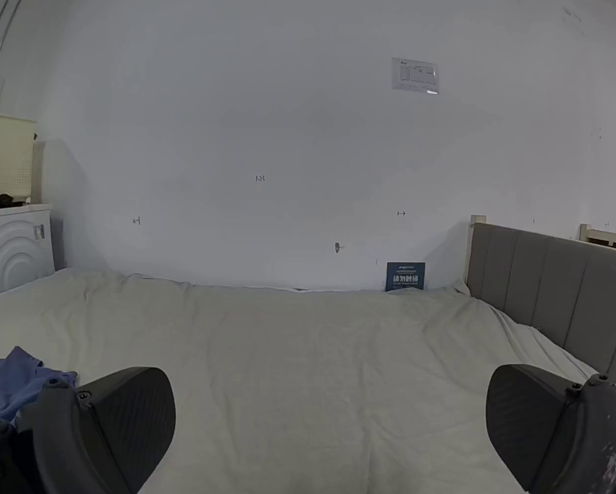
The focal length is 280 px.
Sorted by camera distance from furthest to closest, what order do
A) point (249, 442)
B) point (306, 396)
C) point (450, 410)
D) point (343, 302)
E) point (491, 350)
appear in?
point (343, 302) → point (491, 350) → point (306, 396) → point (450, 410) → point (249, 442)

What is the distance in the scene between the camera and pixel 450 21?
3.114ft

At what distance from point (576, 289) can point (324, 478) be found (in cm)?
66.0

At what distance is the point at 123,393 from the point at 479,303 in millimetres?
1064

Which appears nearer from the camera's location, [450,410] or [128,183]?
[450,410]

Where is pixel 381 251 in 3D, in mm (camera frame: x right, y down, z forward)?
(314, 22, 1173)

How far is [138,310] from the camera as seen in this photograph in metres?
0.814

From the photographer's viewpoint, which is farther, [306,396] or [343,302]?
[343,302]

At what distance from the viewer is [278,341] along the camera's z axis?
71.0 cm

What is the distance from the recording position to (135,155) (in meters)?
1.171

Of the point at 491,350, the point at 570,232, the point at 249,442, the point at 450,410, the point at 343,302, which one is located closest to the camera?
the point at 249,442

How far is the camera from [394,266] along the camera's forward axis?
46.41 inches

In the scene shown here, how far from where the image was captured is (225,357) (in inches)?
24.24

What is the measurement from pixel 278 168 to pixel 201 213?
0.397 meters

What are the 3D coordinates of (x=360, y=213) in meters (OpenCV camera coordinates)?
(0.218, -0.139, 1.153)

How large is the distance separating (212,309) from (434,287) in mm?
939

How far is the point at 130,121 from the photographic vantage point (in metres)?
1.143

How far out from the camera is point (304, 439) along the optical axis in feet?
1.266

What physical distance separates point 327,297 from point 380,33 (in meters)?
1.191

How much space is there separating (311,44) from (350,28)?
19.9 cm

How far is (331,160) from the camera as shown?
1125mm

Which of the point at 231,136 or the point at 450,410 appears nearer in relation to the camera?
the point at 450,410

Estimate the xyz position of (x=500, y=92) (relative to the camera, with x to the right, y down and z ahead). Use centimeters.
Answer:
(92.3, -74.8, 99.7)
